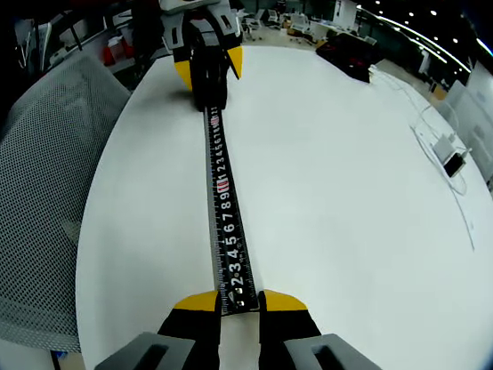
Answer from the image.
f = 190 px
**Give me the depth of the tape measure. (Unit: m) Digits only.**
0.126

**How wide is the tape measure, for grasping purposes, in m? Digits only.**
0.026

